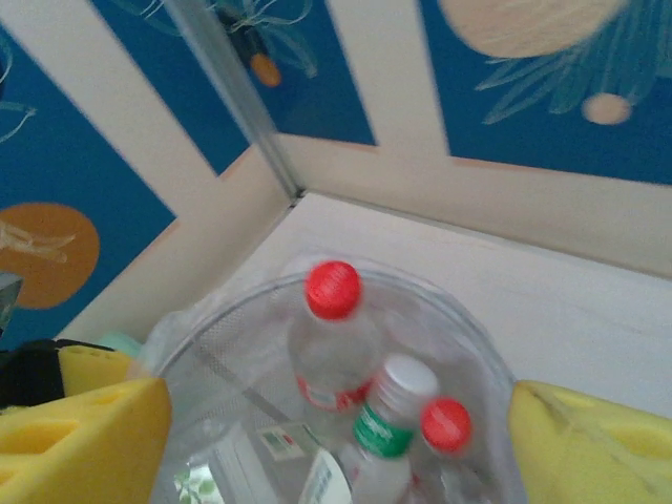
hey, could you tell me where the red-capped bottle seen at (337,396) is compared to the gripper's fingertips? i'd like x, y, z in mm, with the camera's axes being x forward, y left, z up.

180, -1, -62

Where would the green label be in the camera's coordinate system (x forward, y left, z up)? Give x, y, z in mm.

270, -36, -125

